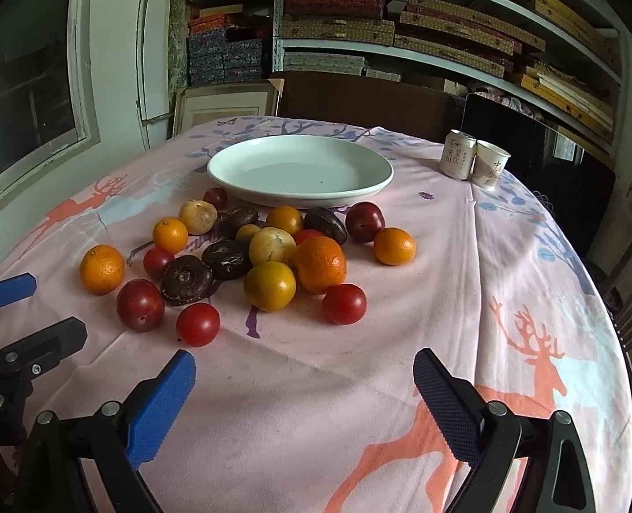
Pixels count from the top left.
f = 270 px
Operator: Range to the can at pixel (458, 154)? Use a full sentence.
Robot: The image puts the can at pixel (458, 154) at a depth of 43.5 cm.
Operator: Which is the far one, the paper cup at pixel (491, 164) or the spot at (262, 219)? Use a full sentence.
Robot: In terms of distance to the camera, between the paper cup at pixel (491, 164) and the spot at (262, 219) the larger belongs to the paper cup at pixel (491, 164).
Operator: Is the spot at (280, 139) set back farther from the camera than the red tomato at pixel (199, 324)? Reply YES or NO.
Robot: YES
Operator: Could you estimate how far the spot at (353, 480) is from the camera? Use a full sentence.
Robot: Along the camera's viewing axis, the spot at (353, 480) is 10.6 cm out.
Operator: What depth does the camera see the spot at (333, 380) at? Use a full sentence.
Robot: From the viewpoint of this photo, the spot at (333, 380) is 15.7 cm away.
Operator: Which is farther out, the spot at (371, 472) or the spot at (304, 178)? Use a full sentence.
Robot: Between the spot at (371, 472) and the spot at (304, 178), the more distant from the lens is the spot at (304, 178).
